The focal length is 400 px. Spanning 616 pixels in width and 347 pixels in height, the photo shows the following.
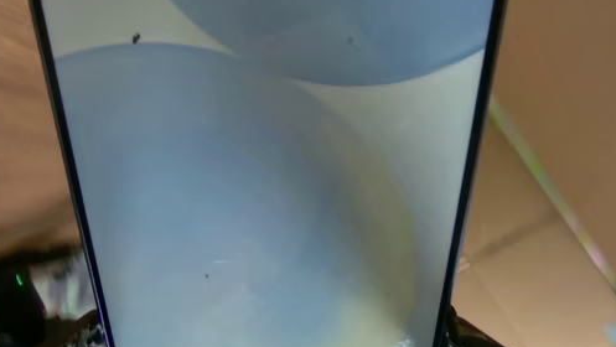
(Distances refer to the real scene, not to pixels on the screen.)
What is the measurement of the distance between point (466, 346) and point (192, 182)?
6.2cm

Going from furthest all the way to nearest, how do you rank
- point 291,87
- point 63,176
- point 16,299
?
1. point 16,299
2. point 63,176
3. point 291,87

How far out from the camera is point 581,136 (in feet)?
2.09

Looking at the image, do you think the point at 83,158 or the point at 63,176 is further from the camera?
the point at 63,176

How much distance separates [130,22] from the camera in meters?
0.06

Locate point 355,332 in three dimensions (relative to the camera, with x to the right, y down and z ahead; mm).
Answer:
(10, 33, 82)

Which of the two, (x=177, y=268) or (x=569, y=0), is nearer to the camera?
(x=177, y=268)

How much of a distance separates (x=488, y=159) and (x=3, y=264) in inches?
35.99

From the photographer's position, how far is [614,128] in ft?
1.81

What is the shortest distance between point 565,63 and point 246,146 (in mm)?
627

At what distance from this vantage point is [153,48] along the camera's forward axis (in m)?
0.06

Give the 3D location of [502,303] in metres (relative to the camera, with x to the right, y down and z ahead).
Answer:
(0.427, 0.286, 0.901)

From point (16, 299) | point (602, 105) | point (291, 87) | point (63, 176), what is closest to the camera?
point (291, 87)

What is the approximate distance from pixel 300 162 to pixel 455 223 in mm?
31

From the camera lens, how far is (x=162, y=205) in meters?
0.07

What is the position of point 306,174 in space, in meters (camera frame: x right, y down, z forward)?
(0.000, 0.000, 0.070)

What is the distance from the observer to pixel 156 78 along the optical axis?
6.4 cm

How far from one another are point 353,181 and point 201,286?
0.117 feet

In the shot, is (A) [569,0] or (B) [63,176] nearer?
(B) [63,176]

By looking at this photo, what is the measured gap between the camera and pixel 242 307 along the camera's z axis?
0.08 metres

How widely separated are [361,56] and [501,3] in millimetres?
22

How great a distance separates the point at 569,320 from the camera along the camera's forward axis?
87.8cm

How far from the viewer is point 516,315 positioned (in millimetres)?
896
